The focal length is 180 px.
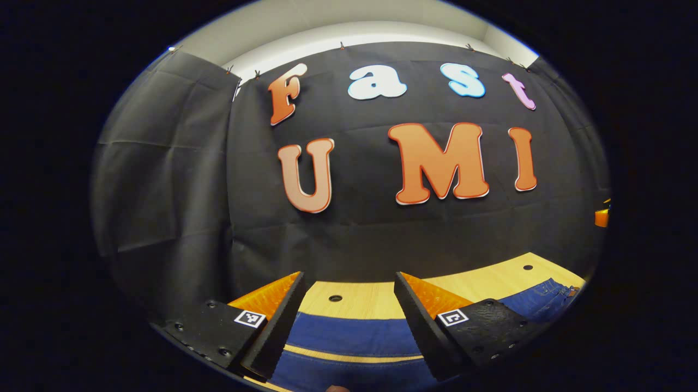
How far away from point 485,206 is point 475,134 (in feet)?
0.978

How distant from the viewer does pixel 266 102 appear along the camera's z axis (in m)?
0.704

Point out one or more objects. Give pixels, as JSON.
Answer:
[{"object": "pale ceiling strip", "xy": [349, 27]}]

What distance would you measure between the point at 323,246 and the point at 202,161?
723 mm

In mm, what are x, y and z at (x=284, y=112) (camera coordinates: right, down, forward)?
(-298, -459, 680)

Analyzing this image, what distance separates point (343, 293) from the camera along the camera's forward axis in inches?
26.05

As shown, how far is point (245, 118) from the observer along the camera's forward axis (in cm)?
70.2

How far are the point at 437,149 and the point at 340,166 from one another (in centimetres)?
35.0

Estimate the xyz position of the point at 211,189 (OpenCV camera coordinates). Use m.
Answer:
(-0.613, -0.048, 0.603)

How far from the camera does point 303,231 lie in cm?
76.8

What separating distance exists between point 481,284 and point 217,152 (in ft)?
4.508

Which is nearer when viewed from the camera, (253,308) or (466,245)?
(253,308)

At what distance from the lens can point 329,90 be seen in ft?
1.985

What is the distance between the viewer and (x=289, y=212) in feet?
2.498

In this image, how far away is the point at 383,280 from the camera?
719 millimetres

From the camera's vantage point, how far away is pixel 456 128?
47.3 centimetres

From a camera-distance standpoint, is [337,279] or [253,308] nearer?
[253,308]

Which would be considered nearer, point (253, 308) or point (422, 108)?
point (253, 308)
